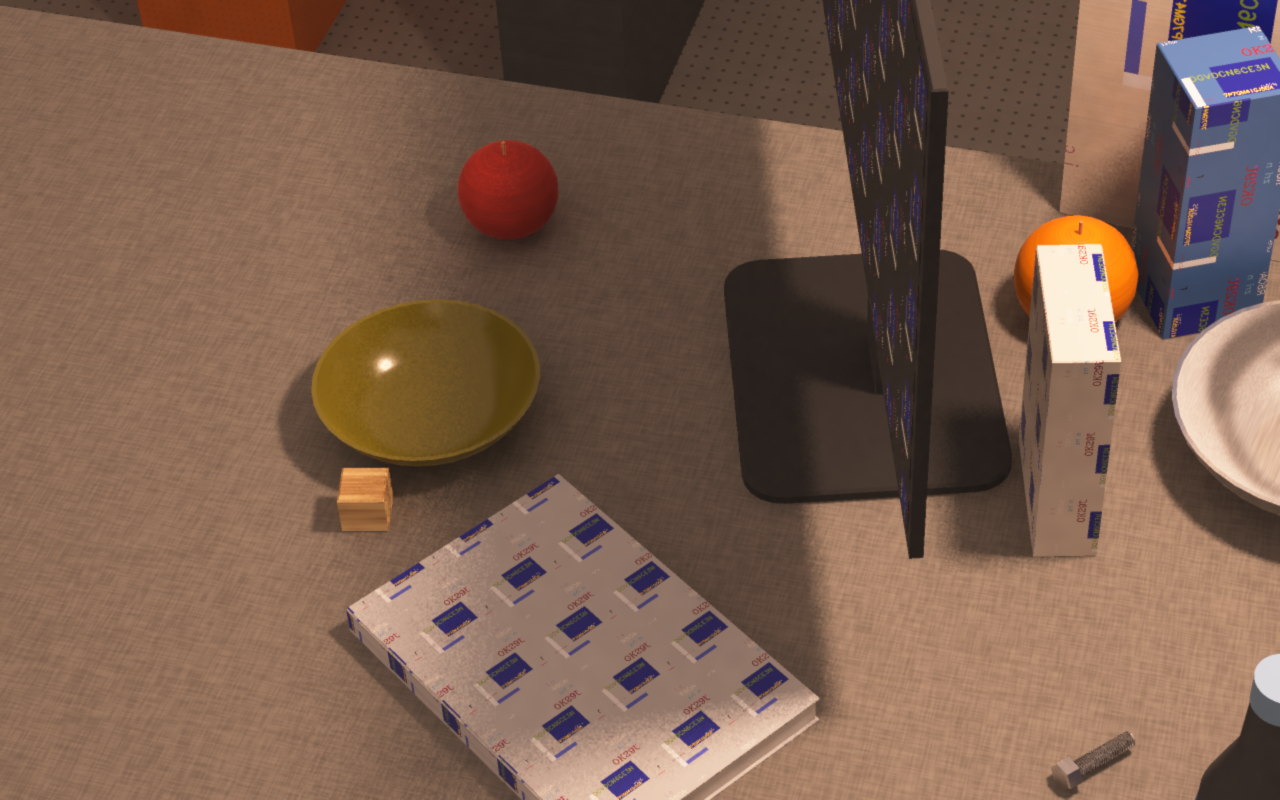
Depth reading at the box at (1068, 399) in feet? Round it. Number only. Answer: 5
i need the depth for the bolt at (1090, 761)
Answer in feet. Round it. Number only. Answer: 5
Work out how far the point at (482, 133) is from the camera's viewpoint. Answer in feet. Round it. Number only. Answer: 6
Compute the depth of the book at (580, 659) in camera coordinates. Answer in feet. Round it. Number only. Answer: 5
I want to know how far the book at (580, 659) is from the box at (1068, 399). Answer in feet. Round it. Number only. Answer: 1
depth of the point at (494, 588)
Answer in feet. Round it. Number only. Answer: 5
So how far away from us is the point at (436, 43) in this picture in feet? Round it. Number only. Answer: 10
